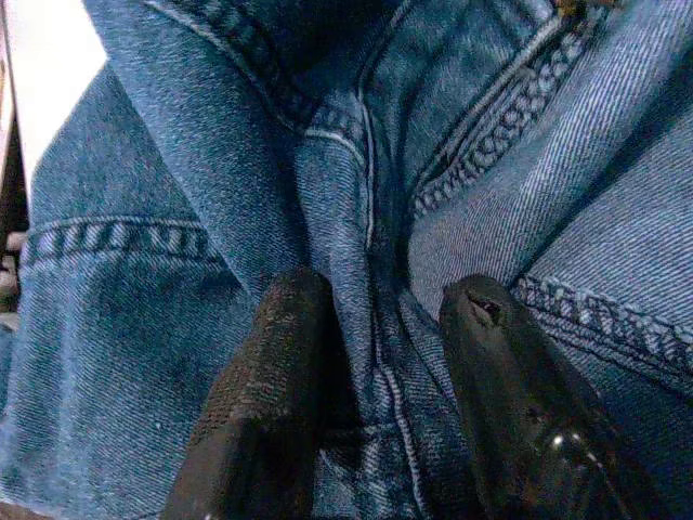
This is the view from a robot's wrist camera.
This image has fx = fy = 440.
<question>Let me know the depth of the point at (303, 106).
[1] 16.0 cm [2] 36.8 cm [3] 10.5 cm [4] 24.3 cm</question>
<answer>3</answer>
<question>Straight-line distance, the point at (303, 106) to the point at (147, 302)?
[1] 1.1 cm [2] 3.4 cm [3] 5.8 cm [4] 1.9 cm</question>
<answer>3</answer>
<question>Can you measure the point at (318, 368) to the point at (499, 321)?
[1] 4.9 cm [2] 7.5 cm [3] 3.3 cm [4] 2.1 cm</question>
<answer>3</answer>
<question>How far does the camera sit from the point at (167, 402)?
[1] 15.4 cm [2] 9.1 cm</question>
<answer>2</answer>
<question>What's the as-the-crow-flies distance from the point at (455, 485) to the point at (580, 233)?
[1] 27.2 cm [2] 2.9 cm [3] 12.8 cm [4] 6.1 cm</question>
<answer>4</answer>
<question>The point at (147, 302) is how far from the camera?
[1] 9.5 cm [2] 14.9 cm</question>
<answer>1</answer>
